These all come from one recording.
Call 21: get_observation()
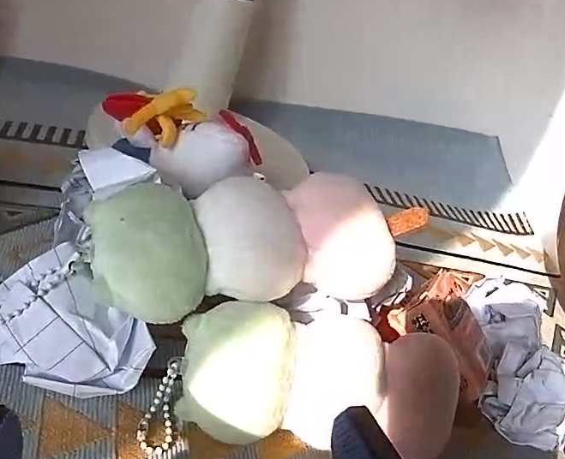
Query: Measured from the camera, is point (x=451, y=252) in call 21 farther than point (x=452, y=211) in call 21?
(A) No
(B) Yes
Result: A
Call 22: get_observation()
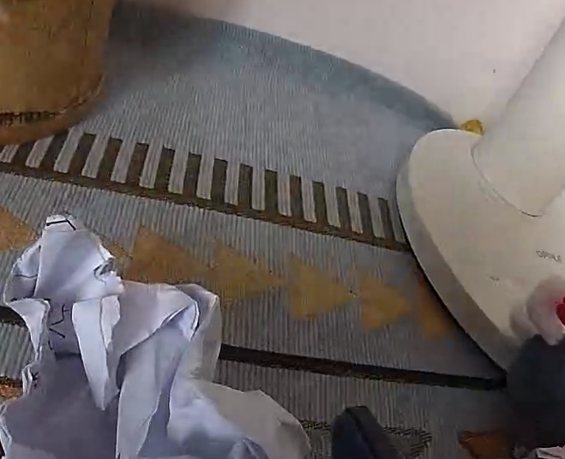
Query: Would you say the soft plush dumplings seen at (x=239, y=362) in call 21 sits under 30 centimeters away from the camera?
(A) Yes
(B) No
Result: A
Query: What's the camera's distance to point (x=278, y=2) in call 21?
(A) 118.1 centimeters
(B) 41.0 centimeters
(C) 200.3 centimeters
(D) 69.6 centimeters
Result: B
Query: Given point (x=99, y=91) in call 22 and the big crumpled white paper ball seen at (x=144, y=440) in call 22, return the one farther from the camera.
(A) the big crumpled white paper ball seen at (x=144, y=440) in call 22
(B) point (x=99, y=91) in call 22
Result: B
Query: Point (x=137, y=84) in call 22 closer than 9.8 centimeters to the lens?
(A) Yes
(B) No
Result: B
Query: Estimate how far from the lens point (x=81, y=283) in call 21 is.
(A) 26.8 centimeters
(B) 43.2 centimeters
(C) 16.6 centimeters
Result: C
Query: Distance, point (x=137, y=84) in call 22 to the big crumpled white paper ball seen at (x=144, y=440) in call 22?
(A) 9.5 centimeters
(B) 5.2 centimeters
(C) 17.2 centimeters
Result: C
